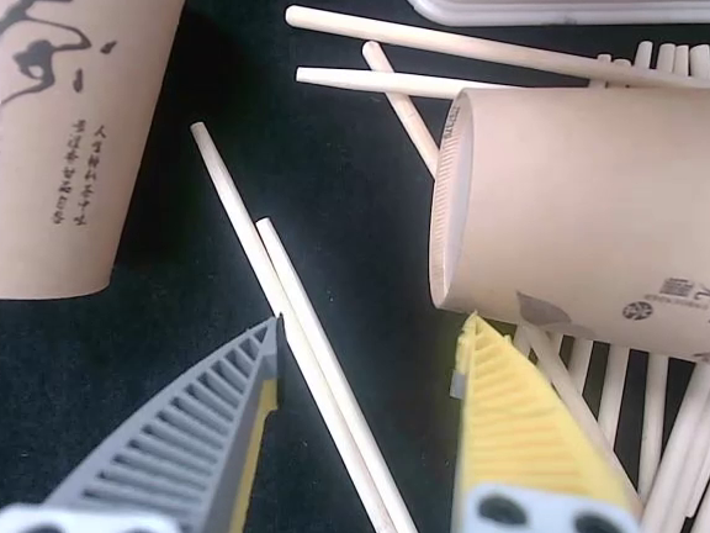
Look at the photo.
As seen in the photo, which lies farther from the camera: pixel (565,466) or pixel (656,14)?
=> pixel (656,14)
Tell me how far into the scene pixel (689,383) sits, measured from the camera.
=> 6.7 in
In this picture, how far from the camera is pixel (85,279)?
=> 5.8 in
